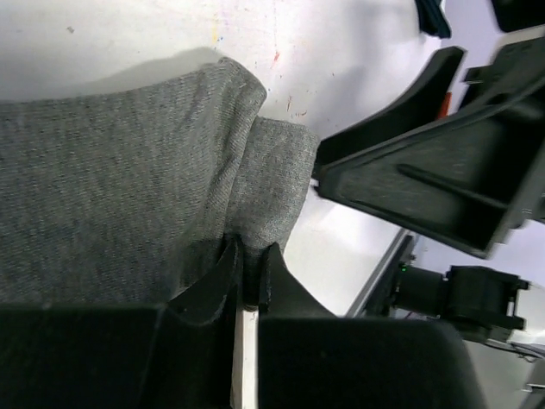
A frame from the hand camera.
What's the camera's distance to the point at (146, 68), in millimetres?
approx. 117 mm

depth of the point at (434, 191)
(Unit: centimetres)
approx. 14.9 cm

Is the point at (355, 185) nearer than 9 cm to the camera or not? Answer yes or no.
no

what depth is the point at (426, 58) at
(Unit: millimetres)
approx. 480 mm

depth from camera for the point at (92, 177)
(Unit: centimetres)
approx. 10.5 cm

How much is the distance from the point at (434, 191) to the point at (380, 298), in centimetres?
approx. 31.7 cm

